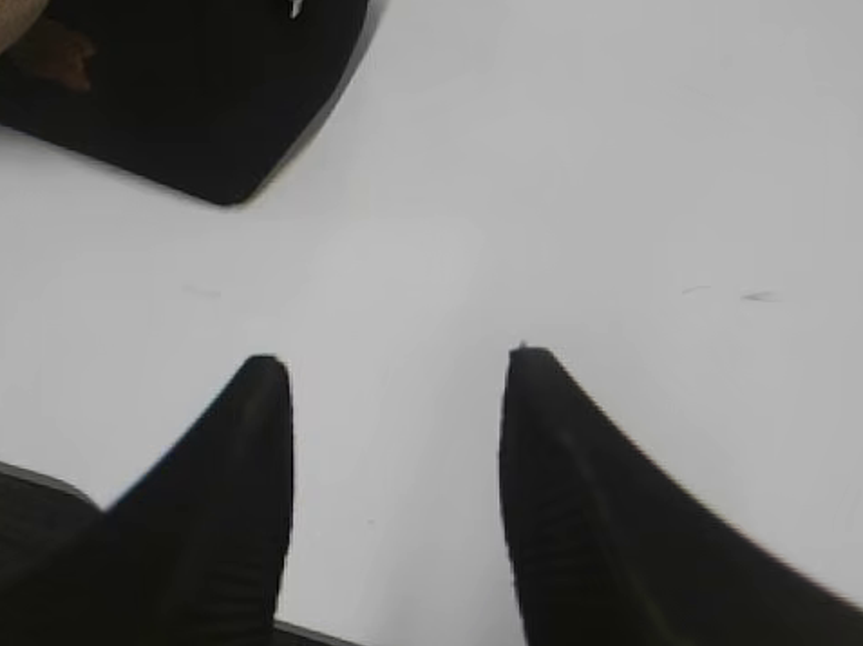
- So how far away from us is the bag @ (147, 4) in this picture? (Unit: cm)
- I'd say 34 cm.
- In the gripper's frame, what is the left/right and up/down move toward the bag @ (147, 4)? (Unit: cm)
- Slide 9 cm to the left and 1 cm up.
